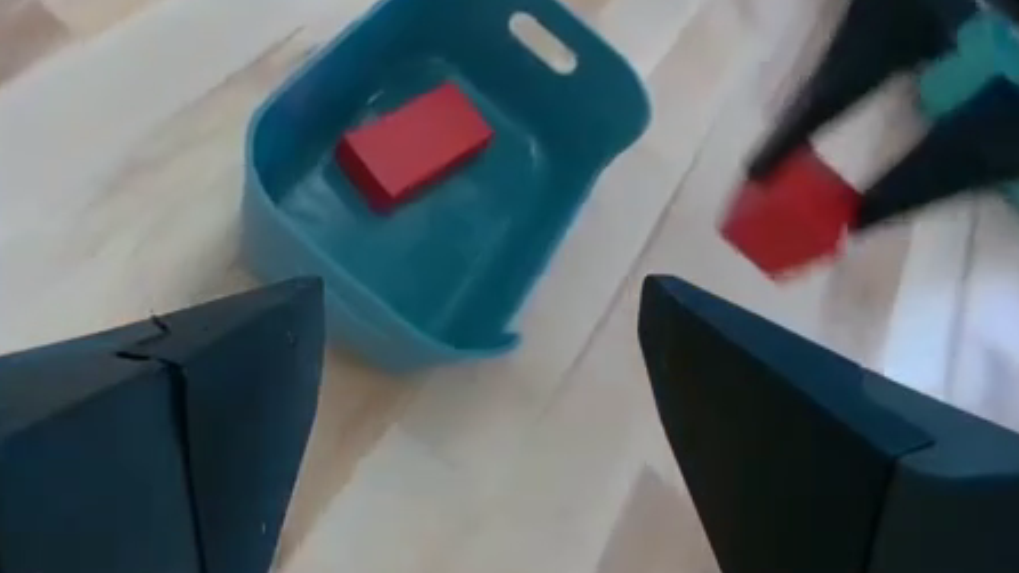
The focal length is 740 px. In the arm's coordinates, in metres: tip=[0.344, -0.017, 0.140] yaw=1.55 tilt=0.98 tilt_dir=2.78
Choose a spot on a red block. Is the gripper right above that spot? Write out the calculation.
Red block: pixel (414, 142)
Spot straight below the gripper: (234, 476)
Offset right in the image: about 0.049 m
Offset up in the image: about 0.124 m
Image right, in the arm's axes = (cos(yaw), sin(yaw)) = (cos(1.55), sin(1.55)) = (0.021, 1.000)
Image up, in the arm's axes = (-sin(yaw), cos(yaw)) = (-1.000, 0.021)
Move = offset right * image right + offset up * image up = 0.049 * (0.021, 1.000) + 0.124 * (-1.000, 0.021) = (-0.123, 0.052) m
New position = tip + move = (0.344, -0.017) + (-0.123, 0.052) = (0.221, 0.035) m
Length of the move = sqrt((-0.123)^2 + 0.052^2) = 0.134 m
Lined up (within 0.02 m)? 0.134 >= 0.02, so no
